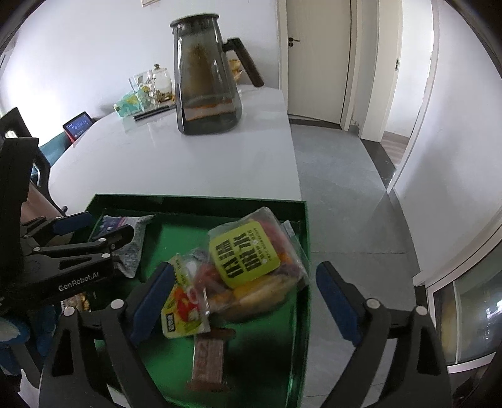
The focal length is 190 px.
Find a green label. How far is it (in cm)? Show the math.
Location: (243, 254)
Endpoints: (216, 266), (270, 242)
Size in the image = sqrt((270 - 216)**2 + (266 - 242)**2) = 59 px
Actual size ~ 4.0 cm
Depth = focal length * actual size / size in the image = 190 * 4.0 / 59 = 12.9 cm
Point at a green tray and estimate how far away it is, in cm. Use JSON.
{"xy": [265, 357], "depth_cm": 12.9}
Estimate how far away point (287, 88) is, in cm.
171.8
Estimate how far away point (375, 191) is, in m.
1.266
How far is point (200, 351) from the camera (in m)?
0.121
